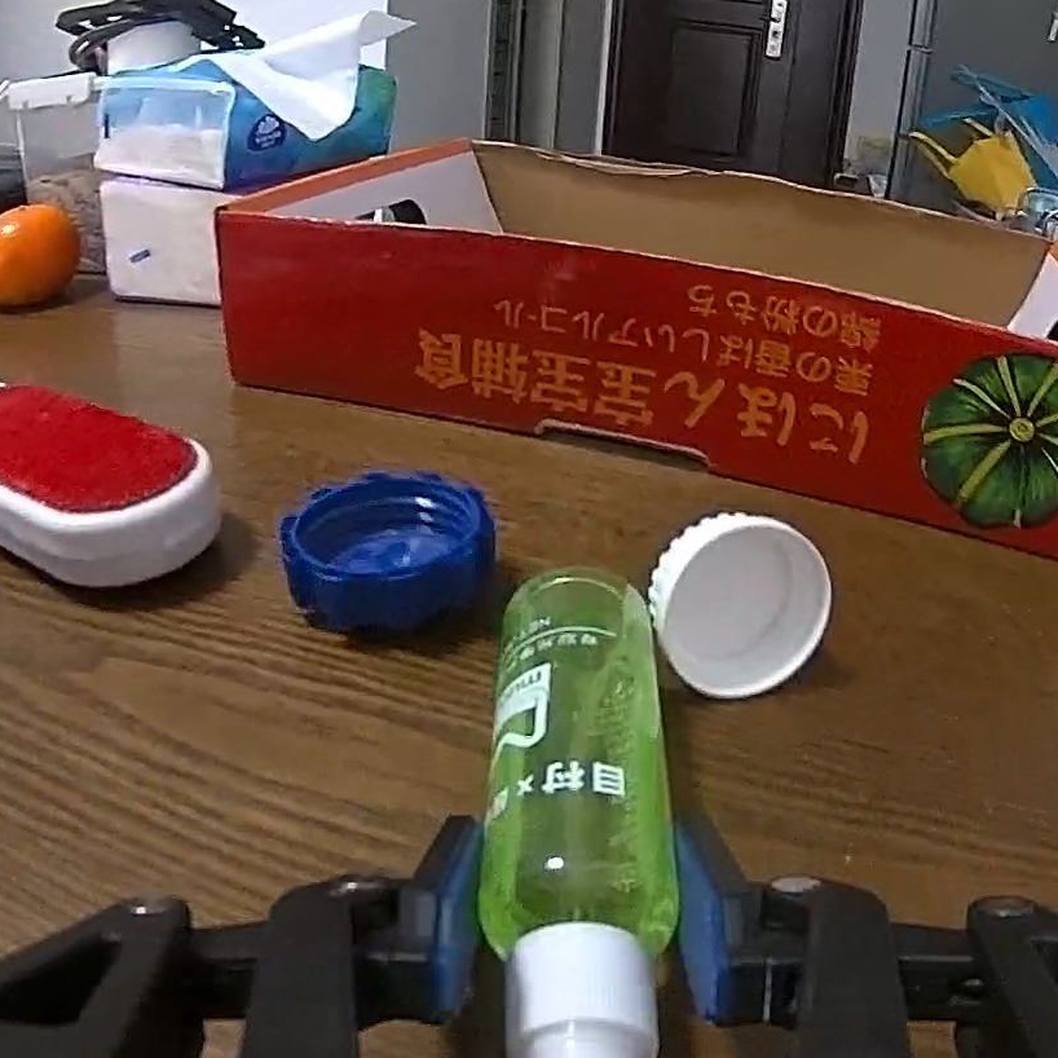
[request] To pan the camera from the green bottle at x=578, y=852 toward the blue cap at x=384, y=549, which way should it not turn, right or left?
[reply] right
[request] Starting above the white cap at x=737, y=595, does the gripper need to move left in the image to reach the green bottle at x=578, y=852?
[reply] yes
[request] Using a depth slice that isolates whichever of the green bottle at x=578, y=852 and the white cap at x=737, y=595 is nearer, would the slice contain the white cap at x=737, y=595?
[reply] no
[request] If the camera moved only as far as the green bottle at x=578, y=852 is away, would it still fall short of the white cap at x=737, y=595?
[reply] yes
